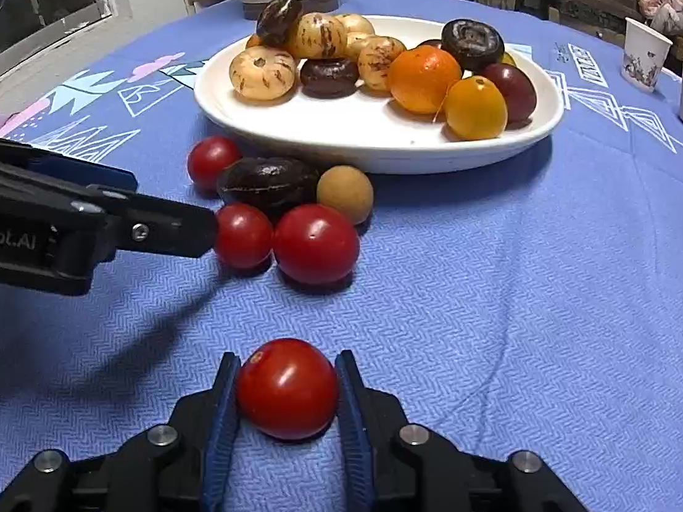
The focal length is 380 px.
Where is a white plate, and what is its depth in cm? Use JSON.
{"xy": [364, 131], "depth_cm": 21.3}
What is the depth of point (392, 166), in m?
0.16
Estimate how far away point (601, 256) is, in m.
0.14
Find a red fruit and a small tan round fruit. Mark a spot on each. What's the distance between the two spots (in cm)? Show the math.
Red fruit: at (285, 387), depth ~ 10.3 cm
Small tan round fruit: at (261, 74), depth ~ 23.0 cm
Offset across the image ~ 16.5 cm
Depth offset = 23.0 - 10.3 = 12.7 cm
Distance = sqrt(offset across the image**2 + depth offset**2) = sqrt(16.5**2 + 12.7**2) = 20.8 cm
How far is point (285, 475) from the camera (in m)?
0.10
